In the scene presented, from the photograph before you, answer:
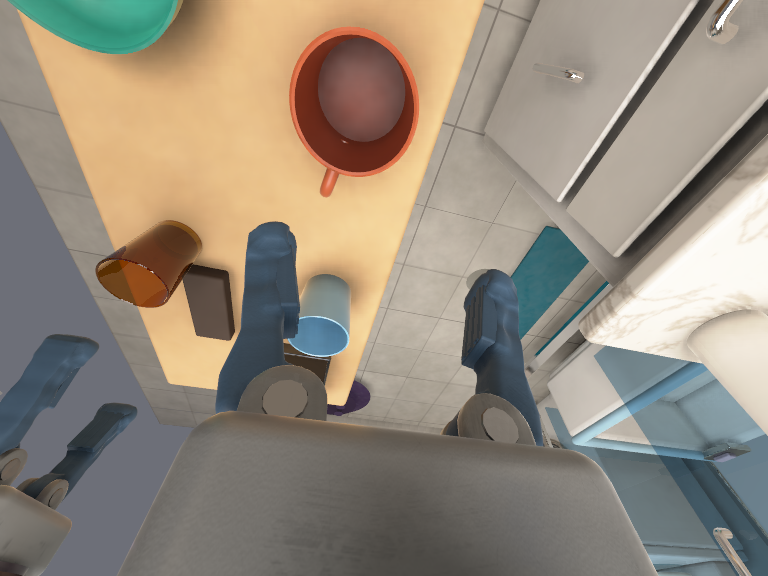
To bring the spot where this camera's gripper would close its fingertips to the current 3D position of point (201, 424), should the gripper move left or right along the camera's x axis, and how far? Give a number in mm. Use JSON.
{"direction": "left", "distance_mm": 28}

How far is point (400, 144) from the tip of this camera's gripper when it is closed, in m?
0.14

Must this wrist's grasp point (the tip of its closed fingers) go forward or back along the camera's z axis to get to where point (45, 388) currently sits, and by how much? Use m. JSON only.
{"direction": "forward", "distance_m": 0.038}

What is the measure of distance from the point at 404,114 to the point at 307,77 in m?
0.08

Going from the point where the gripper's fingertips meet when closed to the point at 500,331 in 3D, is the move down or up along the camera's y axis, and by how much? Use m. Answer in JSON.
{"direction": "down", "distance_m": 0.023}

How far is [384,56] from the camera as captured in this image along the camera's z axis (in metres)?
0.24

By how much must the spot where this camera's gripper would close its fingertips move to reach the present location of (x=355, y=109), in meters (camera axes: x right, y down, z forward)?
(-0.027, -0.154, 0.146)

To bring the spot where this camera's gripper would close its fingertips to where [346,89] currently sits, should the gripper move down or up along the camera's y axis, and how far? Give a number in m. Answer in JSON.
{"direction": "up", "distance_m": 0.166}

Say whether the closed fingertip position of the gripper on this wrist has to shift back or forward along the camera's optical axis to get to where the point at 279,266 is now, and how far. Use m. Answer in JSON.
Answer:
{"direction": "back", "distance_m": 0.028}

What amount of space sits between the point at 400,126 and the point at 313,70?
79 mm

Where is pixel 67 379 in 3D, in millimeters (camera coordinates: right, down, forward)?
(-184, 53, 171)

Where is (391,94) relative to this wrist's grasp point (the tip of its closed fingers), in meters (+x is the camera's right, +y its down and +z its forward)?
(0.005, -0.163, 0.138)

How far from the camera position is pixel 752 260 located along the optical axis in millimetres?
305

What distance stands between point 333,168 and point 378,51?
0.11 m

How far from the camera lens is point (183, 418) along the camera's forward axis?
2403 millimetres

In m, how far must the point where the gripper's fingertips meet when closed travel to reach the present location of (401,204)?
0.23

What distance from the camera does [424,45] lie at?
24.4cm

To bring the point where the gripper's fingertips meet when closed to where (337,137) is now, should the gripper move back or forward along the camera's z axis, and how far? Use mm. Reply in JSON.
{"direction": "forward", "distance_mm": 148}

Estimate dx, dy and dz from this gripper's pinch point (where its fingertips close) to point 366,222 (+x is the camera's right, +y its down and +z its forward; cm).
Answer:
(-2.2, -6.9, 22.7)

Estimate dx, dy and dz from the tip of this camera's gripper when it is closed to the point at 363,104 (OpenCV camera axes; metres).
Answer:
(-0.020, -0.157, 0.143)
